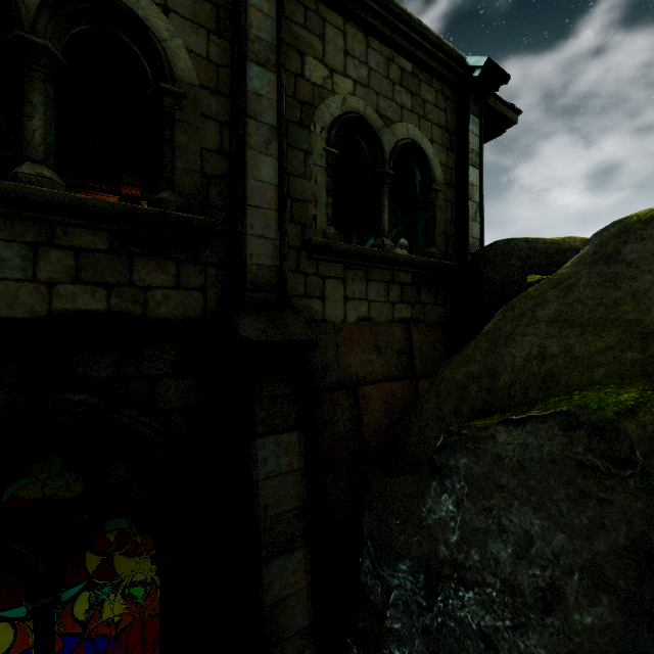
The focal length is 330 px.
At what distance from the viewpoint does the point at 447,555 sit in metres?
2.80

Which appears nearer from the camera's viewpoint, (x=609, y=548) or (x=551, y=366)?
(x=609, y=548)

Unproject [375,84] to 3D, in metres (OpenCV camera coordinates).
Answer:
(0.68, -3.39, 4.57)

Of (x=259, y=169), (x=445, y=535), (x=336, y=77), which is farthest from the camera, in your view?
(x=336, y=77)

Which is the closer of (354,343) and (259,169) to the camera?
(259,169)

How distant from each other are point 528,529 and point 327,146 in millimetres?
4381

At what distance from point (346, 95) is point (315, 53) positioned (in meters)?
0.58

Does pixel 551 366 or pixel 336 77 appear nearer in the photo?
pixel 551 366

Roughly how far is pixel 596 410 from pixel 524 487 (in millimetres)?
755

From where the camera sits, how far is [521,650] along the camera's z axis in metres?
2.26

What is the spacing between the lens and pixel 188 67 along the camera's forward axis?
10.4ft

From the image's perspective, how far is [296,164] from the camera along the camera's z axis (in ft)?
12.7

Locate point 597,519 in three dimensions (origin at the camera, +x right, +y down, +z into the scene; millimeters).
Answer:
(1716, 1223, 2076)

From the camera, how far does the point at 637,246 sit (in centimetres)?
279

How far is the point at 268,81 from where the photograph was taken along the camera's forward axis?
138 inches

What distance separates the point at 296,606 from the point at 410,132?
609 cm

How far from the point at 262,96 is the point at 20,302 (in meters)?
2.96

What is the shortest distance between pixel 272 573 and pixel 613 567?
8.43ft

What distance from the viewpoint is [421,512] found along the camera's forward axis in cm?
310

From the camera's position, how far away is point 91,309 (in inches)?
108

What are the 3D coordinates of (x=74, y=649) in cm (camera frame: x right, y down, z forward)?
(-408, 520, 528)

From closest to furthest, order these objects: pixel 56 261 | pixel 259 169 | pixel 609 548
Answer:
pixel 609 548
pixel 56 261
pixel 259 169

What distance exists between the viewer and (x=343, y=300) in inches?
168
